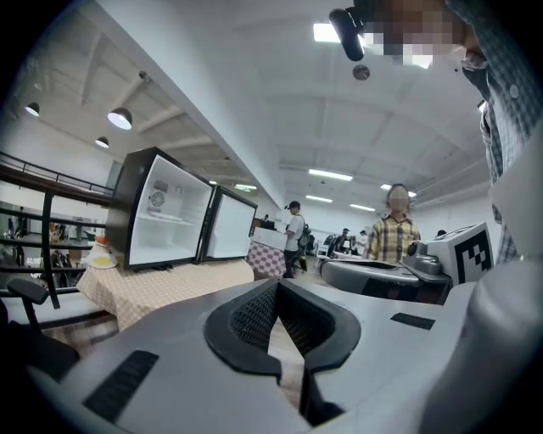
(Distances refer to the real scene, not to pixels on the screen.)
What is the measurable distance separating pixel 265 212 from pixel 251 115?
3907mm

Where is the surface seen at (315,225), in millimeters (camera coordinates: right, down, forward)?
(1811, 461, 5602)

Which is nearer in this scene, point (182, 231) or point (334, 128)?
point (182, 231)

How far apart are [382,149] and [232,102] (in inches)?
138.38

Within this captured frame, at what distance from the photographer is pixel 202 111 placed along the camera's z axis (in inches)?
44.25

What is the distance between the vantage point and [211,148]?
147.50 inches

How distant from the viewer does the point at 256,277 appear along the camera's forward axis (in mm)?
1802

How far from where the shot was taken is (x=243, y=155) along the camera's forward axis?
2204 millimetres

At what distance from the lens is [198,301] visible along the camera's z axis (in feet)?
0.21

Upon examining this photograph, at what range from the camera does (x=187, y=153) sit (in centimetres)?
403.6

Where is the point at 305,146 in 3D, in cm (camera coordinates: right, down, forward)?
(83.5, -192.7, 325.6)

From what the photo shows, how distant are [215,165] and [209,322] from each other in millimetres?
5537

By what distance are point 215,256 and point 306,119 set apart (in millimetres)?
3134

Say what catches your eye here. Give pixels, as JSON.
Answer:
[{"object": "fridge", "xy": [157, 212]}, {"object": "plate", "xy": [102, 261]}]

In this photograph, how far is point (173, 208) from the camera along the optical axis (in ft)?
2.19

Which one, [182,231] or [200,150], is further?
[200,150]

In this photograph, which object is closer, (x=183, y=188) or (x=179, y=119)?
(x=183, y=188)

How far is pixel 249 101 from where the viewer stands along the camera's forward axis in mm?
1802
